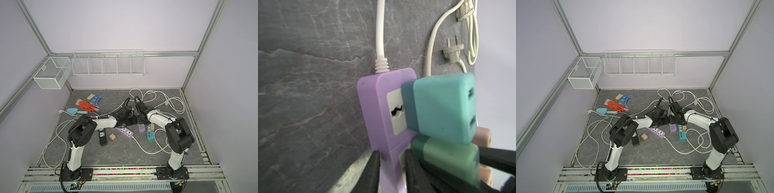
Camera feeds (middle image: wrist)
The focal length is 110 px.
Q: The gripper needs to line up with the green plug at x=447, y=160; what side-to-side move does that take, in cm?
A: To be in line with the green plug at x=447, y=160, the fingertips should slide 4.0 centimetres to the right.
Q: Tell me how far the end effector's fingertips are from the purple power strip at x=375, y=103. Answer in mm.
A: The purple power strip at x=375, y=103 is located 48 millimetres from the end effector's fingertips.
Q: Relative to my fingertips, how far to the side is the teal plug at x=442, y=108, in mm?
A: The side-to-side move that centers the gripper on the teal plug at x=442, y=108 is 33 millimetres to the right.
